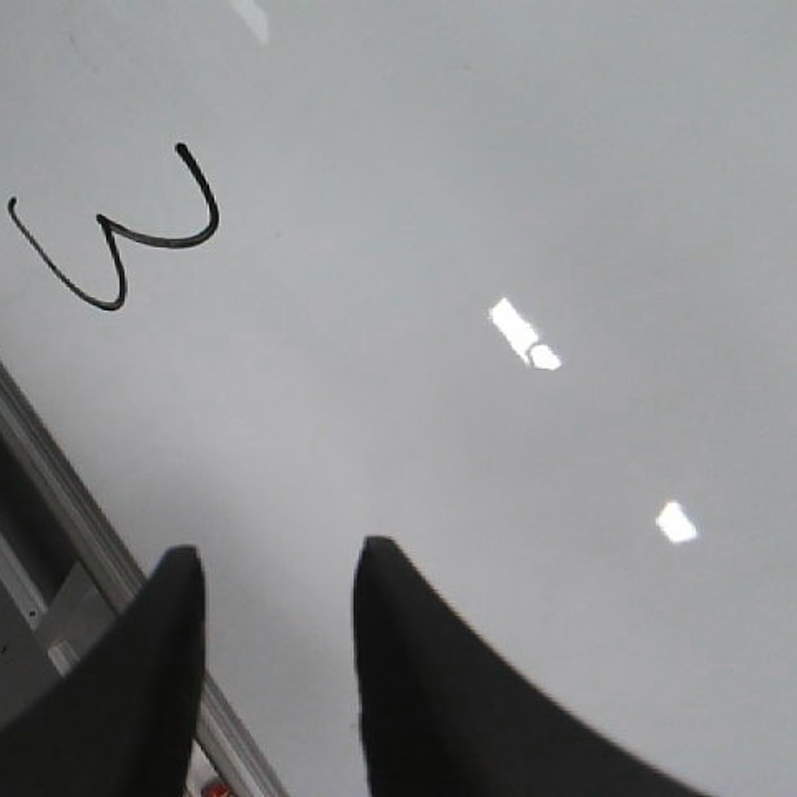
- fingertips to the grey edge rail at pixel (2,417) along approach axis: 23 cm.
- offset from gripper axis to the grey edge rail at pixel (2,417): 12 cm to the left / 7 cm down.
